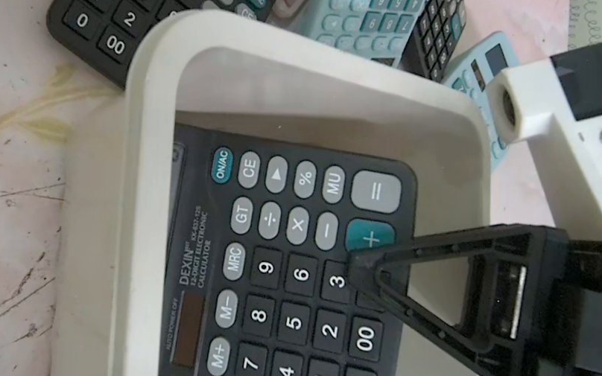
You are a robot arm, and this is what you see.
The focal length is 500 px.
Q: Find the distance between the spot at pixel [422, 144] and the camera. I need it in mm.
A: 292 mm
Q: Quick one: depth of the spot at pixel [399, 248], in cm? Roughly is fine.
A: 24 cm
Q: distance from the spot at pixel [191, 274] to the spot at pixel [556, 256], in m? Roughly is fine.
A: 0.16 m
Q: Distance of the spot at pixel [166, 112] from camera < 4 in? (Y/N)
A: N
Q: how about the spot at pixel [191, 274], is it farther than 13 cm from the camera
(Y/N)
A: Y
